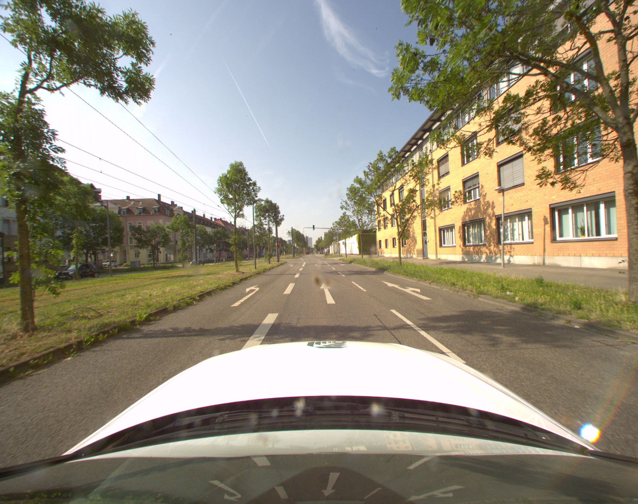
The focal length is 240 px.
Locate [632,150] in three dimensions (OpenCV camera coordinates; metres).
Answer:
(6.21, -1.98, 4.79)

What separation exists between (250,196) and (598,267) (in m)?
18.9

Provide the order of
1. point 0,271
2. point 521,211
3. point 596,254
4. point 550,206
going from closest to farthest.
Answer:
point 596,254, point 550,206, point 521,211, point 0,271

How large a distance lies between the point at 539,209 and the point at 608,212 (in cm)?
284

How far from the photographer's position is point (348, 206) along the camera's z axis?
31.5 meters

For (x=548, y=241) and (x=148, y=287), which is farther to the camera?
(x=548, y=241)

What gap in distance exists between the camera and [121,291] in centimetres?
941

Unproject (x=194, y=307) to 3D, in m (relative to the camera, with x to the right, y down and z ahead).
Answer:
(-3.69, 1.62, 6.84)

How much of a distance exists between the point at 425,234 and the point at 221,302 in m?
25.6

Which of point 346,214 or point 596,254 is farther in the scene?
point 346,214

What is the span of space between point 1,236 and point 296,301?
29535 millimetres

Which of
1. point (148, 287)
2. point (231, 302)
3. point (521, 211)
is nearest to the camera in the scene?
point (231, 302)

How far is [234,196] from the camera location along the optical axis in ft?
53.7

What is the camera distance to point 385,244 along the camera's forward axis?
1652 inches

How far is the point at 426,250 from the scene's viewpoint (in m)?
27.3

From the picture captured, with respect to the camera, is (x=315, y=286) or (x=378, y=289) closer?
(x=378, y=289)

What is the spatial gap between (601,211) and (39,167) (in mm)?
19283

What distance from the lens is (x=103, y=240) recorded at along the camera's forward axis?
3277 centimetres

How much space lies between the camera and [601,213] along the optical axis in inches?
431

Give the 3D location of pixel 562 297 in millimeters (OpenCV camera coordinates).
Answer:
(5563, 1072, 5552)

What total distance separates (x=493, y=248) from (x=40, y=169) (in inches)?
849

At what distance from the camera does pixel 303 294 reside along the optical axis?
27.9ft

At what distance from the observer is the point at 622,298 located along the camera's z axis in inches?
198
